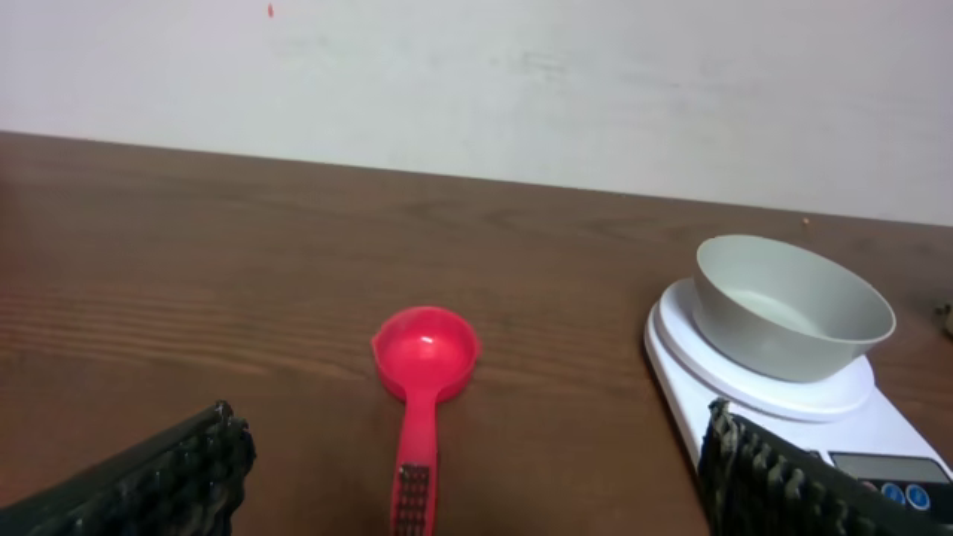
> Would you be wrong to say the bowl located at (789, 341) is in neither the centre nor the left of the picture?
No.
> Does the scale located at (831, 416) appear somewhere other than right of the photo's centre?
No.
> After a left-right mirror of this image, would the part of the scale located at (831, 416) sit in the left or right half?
Left.
